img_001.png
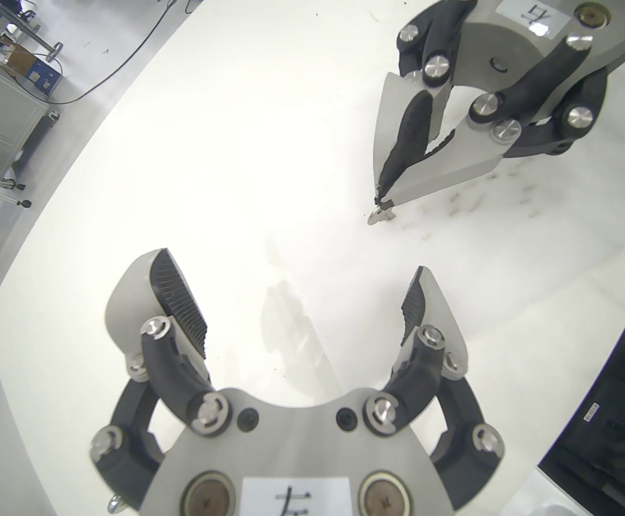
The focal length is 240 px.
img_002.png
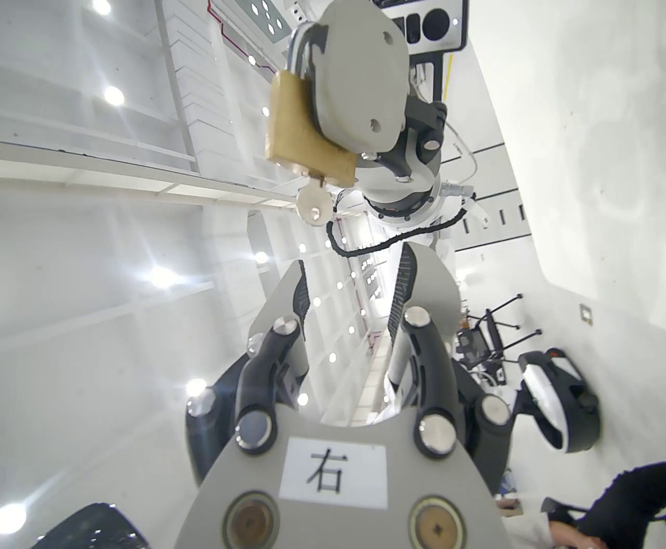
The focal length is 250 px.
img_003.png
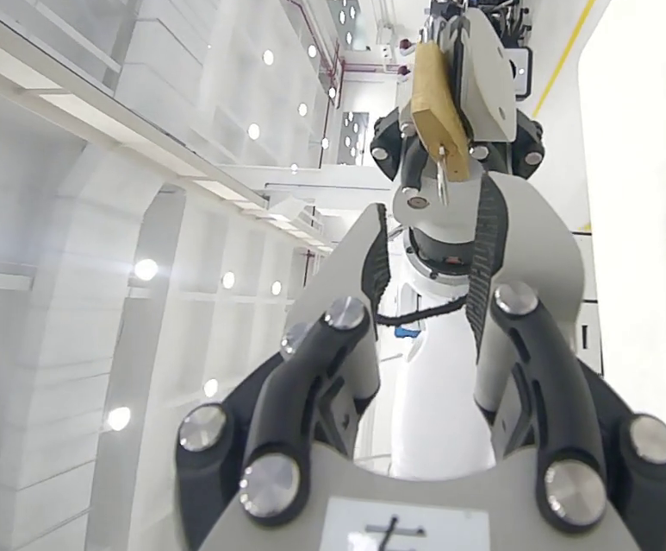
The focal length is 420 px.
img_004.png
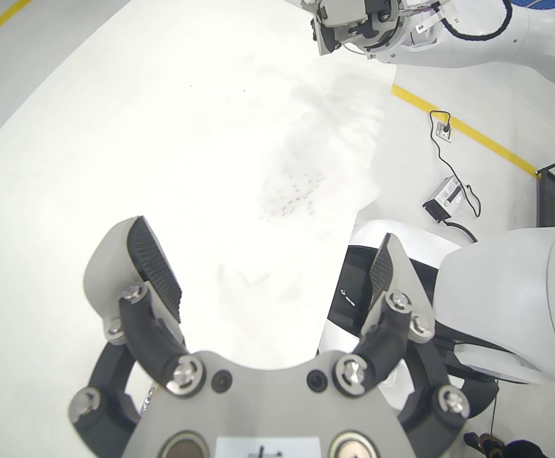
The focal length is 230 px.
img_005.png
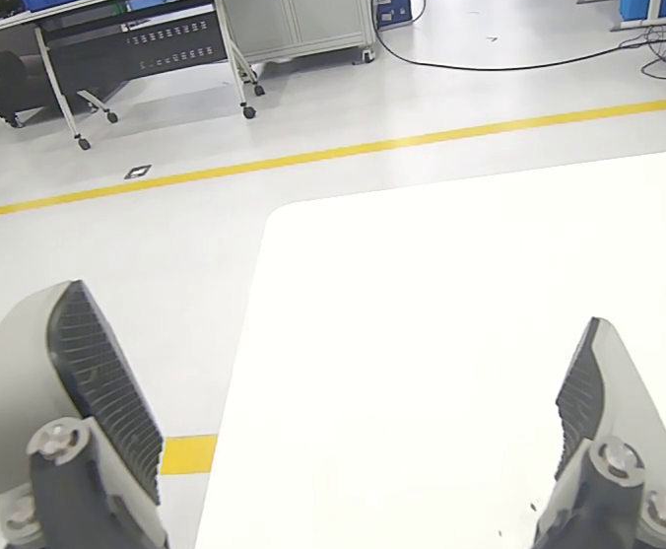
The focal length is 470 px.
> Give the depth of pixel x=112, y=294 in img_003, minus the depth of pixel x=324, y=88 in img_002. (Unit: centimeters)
376.1
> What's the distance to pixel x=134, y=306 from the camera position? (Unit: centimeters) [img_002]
273.3
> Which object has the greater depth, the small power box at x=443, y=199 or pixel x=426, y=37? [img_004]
small power box at x=443, y=199
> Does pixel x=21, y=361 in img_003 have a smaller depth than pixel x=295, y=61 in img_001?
No
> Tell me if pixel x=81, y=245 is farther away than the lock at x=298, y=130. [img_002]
Yes
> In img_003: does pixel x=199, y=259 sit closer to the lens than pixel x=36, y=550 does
No
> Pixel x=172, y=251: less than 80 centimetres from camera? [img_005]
No
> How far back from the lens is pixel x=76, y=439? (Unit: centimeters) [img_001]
22.5
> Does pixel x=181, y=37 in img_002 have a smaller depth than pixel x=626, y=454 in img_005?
No
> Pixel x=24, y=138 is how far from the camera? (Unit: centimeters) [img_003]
309.1
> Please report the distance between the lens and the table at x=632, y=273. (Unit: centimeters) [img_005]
36.5
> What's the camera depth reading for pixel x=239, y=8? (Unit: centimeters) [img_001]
29.3
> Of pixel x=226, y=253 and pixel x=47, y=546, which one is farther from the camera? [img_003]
pixel x=226, y=253
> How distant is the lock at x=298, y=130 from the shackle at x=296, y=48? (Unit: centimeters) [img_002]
3.2
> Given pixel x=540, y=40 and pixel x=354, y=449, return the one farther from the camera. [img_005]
pixel x=540, y=40
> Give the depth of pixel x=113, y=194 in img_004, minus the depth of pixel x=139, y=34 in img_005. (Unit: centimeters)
-238.0
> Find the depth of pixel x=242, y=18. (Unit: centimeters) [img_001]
28.7
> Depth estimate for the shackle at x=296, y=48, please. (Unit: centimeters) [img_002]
9.5
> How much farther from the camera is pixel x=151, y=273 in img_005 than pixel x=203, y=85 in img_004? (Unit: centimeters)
139.2
